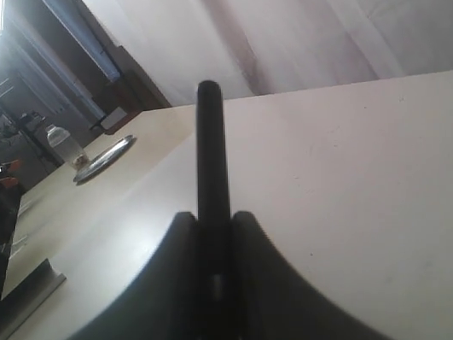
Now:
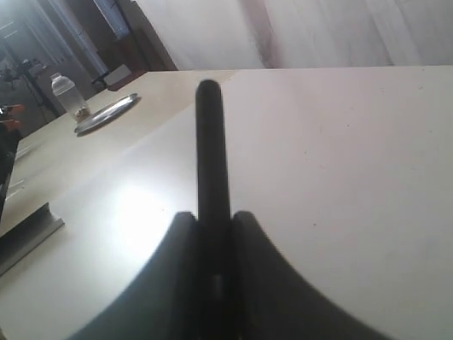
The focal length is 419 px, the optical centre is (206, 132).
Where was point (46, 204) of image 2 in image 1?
[45, 260]
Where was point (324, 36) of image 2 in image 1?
[306, 57]
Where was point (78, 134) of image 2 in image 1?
[78, 183]
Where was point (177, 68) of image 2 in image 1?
[170, 105]
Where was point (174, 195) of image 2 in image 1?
hidden
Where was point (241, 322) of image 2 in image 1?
on the gripper
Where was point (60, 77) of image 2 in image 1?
[54, 128]
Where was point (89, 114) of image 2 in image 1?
[87, 161]
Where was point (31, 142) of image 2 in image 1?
[33, 195]
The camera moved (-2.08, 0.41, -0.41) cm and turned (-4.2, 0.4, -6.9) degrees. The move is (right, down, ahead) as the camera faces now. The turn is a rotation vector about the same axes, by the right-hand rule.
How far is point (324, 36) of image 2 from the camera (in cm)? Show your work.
In image 1: (306, 57)
Lens distortion: small
Corrected for the turn = (306, 57) rotated by (4.2, -0.4, 6.9) degrees = (315, 38)
Disparity in x = 315 - 324 = -9 px, too small to triangulate
Depth by eye ≈ 90.3 cm
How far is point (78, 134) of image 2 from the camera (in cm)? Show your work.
In image 1: (78, 183)
Lens distortion: small
Corrected for the turn = (78, 183) rotated by (4.2, -0.4, 6.9) degrees = (72, 136)
Disparity in x = 72 - 78 = -6 px, too small to triangulate
Depth by eye ≈ 153.0 cm
